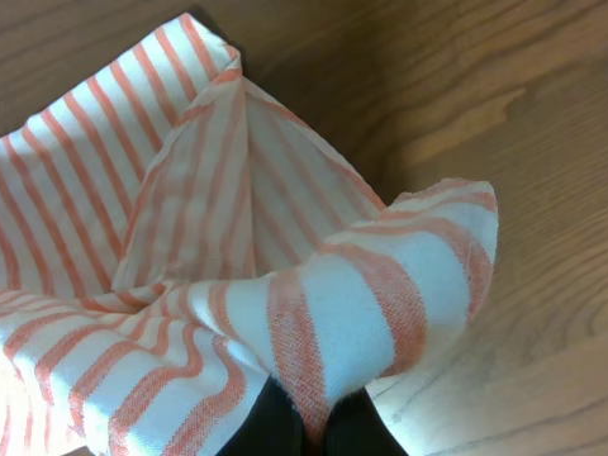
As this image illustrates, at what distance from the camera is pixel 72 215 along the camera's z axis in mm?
332

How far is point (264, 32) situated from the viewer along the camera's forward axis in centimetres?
31.3

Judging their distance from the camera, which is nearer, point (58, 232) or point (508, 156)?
point (508, 156)

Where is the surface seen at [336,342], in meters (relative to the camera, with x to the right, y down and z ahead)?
(0.006, 0.022, 0.080)

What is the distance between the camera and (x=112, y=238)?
32.9 cm

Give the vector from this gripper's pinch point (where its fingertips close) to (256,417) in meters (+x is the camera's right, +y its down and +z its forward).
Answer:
(-0.010, -0.006, -0.032)

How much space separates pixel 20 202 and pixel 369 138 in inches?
11.15

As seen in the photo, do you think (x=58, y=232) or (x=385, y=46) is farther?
(x=58, y=232)

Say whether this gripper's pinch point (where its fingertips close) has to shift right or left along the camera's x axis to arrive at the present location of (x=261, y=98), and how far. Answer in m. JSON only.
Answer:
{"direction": "left", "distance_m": 0.035}

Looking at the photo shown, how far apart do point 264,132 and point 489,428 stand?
0.29 metres

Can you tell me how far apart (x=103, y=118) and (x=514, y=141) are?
0.32m

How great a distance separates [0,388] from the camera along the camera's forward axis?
1.083 feet

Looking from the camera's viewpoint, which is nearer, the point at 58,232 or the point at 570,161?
the point at 570,161

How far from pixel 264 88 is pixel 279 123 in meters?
0.03

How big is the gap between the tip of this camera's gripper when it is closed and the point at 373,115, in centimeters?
25.2

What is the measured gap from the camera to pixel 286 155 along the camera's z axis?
0.31 metres

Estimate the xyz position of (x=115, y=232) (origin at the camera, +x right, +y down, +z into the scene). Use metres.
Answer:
(-0.148, 0.003, 0.329)

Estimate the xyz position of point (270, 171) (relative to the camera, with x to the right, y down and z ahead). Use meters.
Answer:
(-0.025, -0.043, 0.312)

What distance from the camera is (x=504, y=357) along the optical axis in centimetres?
31.6

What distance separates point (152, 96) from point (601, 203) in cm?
35.3

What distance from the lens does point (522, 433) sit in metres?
0.32

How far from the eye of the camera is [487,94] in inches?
11.91

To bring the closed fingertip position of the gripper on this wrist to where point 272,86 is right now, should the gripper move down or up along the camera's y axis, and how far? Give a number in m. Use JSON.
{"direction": "up", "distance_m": 0.143}

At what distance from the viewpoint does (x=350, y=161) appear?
12.38 inches

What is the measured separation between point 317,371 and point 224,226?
243 millimetres
